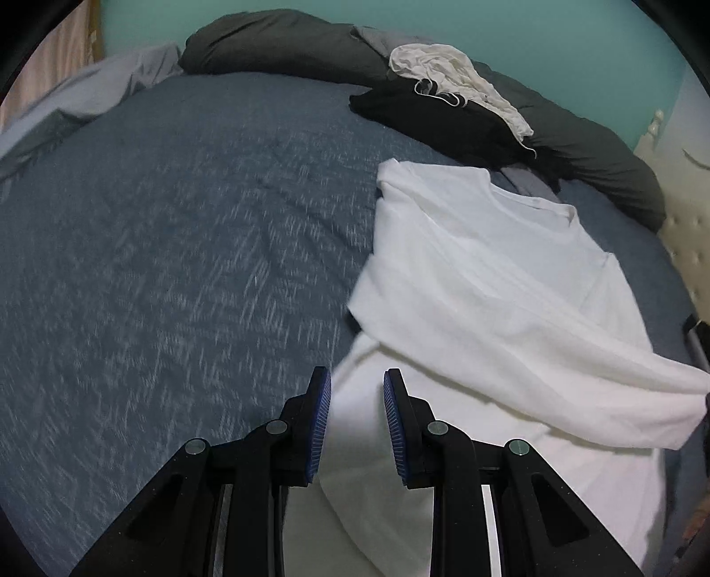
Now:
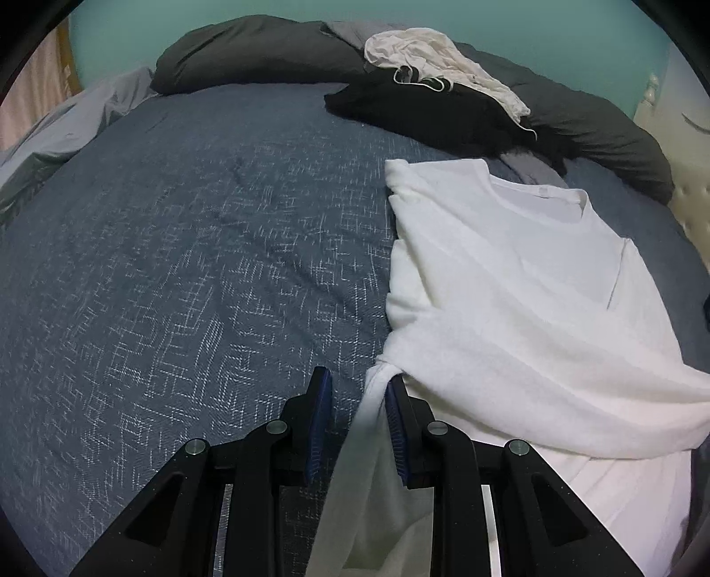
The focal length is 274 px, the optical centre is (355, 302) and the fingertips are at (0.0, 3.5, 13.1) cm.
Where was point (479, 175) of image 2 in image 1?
[481, 182]
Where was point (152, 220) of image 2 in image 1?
[195, 178]
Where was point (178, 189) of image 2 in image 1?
[220, 156]
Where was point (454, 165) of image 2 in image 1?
[459, 171]
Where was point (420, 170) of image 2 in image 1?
[427, 171]
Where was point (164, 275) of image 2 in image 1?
[212, 224]
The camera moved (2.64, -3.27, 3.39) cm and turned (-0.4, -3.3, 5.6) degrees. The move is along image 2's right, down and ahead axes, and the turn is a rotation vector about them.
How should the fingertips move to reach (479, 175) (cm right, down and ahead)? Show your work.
In image 1: (481, 182)
Lens distortion: too large to triangulate
Estimated depth ≈ 24.5 cm
Right of the camera ≈ 13.1 cm
Down from the camera ≈ -13.3 cm
From the fingertips = (right, down, depth) - fingertips = (13.1, -13.3, 24.5) - (0.0, 3.5, 13.1) = (13.1, -16.8, 11.4) cm
Between the fingers? no
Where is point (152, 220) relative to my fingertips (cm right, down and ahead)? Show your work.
In image 1: (195, 178)
Lens distortion: too large to triangulate
Estimated depth ≈ 18.2 cm
Right of the camera ≈ -17.6 cm
Down from the camera ≈ -7.1 cm
From the fingertips = (right, down, depth) - fingertips = (-17.6, -7.1, 18.2) - (0.0, 3.5, 13.1) = (-17.6, -10.6, 5.1) cm
Between the fingers? no
